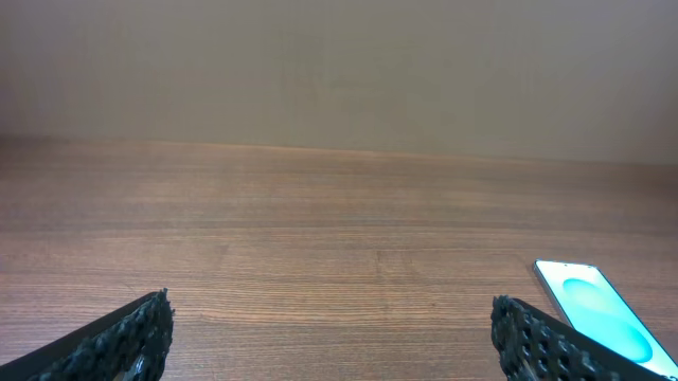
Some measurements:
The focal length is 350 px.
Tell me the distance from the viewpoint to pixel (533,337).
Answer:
8 centimetres.
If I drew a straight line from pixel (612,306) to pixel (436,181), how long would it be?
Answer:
28 centimetres.
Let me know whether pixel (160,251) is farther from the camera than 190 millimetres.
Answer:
Yes.
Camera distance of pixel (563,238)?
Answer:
44 centimetres.
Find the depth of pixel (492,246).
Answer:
42 centimetres.
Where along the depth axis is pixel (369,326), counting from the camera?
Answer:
30 centimetres.
